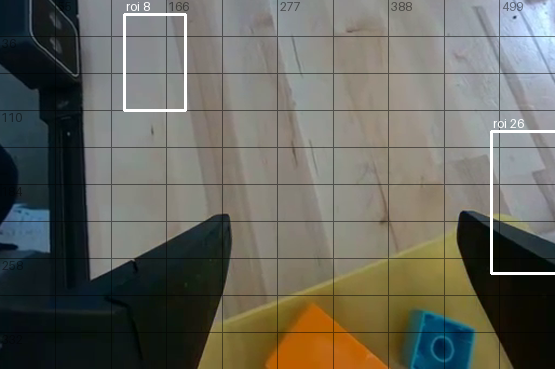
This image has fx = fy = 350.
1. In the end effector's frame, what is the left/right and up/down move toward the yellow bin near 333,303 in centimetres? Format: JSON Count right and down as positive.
{"right_cm": -0.3, "down_cm": 9.4}
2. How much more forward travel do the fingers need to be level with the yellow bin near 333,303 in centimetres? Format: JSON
{"estimate_cm": 7.7}
